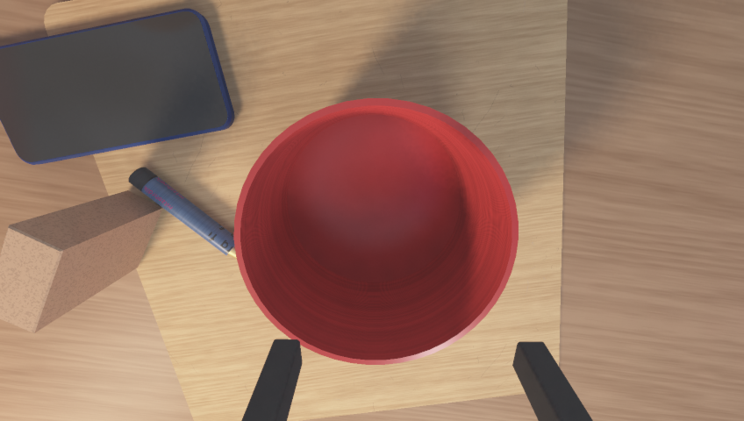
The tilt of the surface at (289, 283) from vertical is 1°.
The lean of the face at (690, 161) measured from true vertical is 90°.
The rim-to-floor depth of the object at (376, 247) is 0.08 metres.
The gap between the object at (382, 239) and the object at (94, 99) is 0.05 metres.
